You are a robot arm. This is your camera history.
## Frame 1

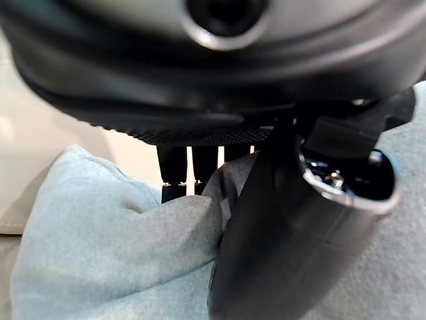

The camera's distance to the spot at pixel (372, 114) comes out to 6 centimeters.
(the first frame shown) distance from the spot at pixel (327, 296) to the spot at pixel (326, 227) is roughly 5 centimeters
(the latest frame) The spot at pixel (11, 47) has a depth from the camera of 5 centimeters.
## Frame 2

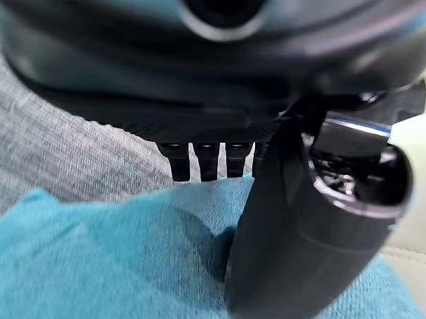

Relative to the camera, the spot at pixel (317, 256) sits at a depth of 6 centimeters.
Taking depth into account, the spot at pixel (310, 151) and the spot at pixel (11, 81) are 27 centimeters apart.
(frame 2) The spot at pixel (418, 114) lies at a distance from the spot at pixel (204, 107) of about 6 centimeters.
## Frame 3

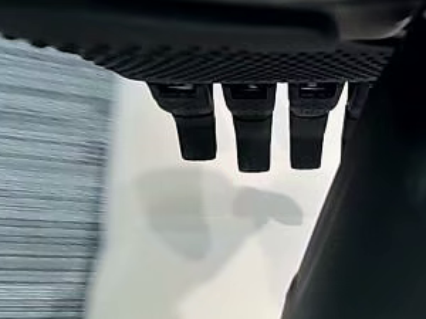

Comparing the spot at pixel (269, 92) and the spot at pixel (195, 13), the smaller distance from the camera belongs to the spot at pixel (195, 13).
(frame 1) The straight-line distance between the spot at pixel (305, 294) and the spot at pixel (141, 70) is 10 centimeters.
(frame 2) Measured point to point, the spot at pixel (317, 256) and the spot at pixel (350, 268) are 1 centimeter apart.
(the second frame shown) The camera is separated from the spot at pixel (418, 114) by 6 centimeters.
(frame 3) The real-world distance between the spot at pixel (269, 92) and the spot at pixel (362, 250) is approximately 6 centimeters.
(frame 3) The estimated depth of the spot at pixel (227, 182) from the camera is 26 centimeters.
